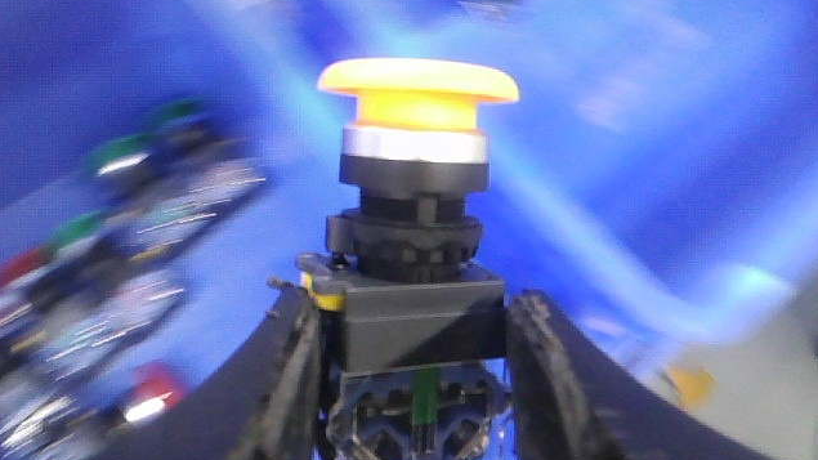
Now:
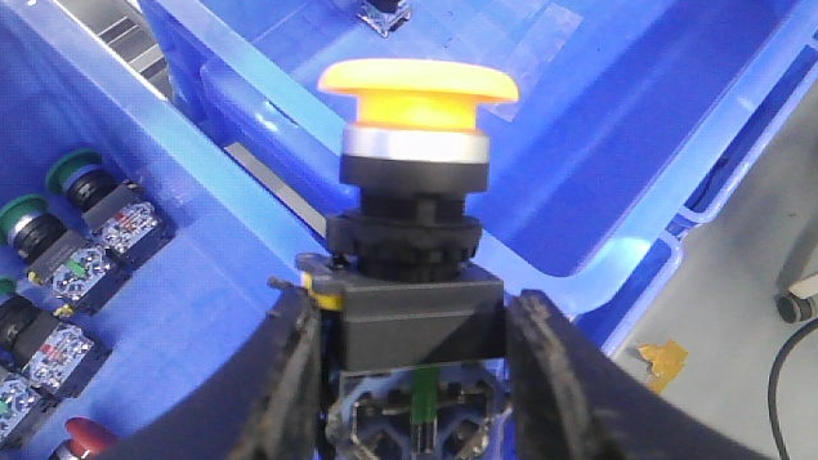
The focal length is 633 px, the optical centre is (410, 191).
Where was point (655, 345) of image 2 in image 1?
[684, 371]
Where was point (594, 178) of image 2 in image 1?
[690, 200]
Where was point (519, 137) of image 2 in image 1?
[616, 147]
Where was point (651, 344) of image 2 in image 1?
[681, 370]
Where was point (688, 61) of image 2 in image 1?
[801, 93]
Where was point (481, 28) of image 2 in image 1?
[589, 30]
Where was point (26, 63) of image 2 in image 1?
[154, 5]
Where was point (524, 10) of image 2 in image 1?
[636, 17]
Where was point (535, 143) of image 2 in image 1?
[632, 155]
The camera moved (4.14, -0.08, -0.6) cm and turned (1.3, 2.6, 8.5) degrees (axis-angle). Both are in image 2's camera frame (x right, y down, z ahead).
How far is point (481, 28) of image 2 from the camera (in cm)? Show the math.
In image 1: (589, 30)
Lens distortion: small
Corrected for the turn = (589, 30) rotated by (-1.3, -2.6, -8.5) degrees = (533, 25)
Shift in x = 533 − 481 = 52 px
Pixels from centre = 533 − 410 = 123 px
Depth = (focal length × move right − pixels from centre × move ahead) ÷ shift = (633 × 4.14 − 123 × (-0.6)) ÷ 52 = (2620.62 − (-73.8)) ÷ 52 = 2694.42 ÷ 52 = 51.8 cm
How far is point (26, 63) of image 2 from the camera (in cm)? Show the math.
In image 1: (154, 5)
Lens distortion: small
Corrected for the turn = (154, 5) rotated by (-1.3, -2.6, -8.5) degrees = (97, 59)
Shift in x = 97 − 26 = 71 px
Pixels from centre = 97 − 410 = -313 px
Depth = (focal length × move right − pixels from centre × move ahead) ÷ shift = (633 × 4.14 − (-313) × (-0.6)) ÷ 71 = (2620.62 − 187.8) ÷ 71 = 2432.82 ÷ 71 = 34.3 cm
